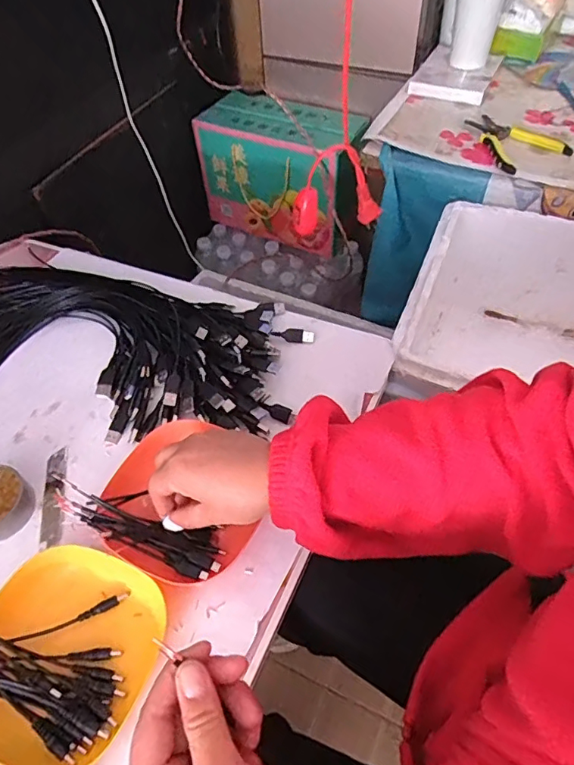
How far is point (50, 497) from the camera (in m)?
0.473
